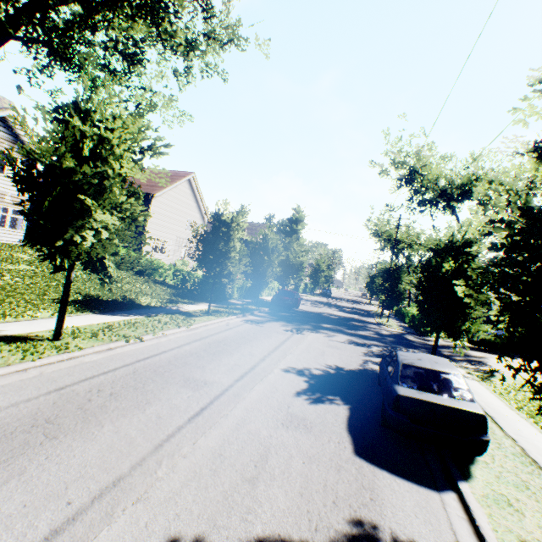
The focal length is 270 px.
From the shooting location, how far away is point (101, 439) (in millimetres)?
4336

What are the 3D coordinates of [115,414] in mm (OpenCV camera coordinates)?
(-2878, 2659, 5020)

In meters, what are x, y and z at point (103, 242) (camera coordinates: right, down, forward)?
(-4.29, -0.73, 6.95)

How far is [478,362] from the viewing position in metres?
16.1

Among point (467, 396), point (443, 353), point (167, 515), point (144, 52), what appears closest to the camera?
point (167, 515)

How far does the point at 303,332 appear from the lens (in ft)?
51.4

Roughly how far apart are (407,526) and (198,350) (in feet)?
23.4

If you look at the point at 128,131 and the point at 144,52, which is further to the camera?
the point at 144,52

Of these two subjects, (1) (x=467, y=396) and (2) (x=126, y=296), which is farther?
(2) (x=126, y=296)

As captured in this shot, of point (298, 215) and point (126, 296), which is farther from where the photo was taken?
point (298, 215)

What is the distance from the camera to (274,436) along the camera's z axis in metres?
5.28

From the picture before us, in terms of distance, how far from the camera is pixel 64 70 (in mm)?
9383

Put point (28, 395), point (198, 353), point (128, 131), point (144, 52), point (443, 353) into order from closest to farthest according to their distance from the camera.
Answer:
point (28, 395) < point (128, 131) < point (198, 353) < point (144, 52) < point (443, 353)

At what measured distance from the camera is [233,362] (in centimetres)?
884

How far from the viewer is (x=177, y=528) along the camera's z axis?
317cm

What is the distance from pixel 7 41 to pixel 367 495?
17.0 metres

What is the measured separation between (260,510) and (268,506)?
0.13m

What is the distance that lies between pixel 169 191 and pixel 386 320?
88.3 ft

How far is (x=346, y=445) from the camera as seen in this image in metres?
5.44

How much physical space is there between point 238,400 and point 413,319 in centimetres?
2495

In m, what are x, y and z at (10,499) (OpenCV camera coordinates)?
(-3.01, 2.64, 3.13)

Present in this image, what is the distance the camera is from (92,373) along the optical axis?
6367 mm

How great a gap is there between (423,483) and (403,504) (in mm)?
862
